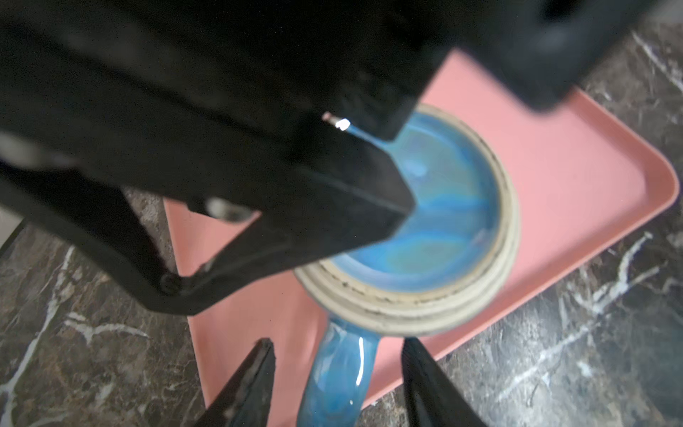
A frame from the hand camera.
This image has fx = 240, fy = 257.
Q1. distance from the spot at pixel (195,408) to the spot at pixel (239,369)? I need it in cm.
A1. I get 12.7 cm.

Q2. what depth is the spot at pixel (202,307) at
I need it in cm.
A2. I'd estimate 6.9 cm.

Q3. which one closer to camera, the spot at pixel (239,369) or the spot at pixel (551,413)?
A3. The spot at pixel (239,369).

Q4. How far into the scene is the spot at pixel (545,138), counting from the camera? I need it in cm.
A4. It's about 21.9 cm away.

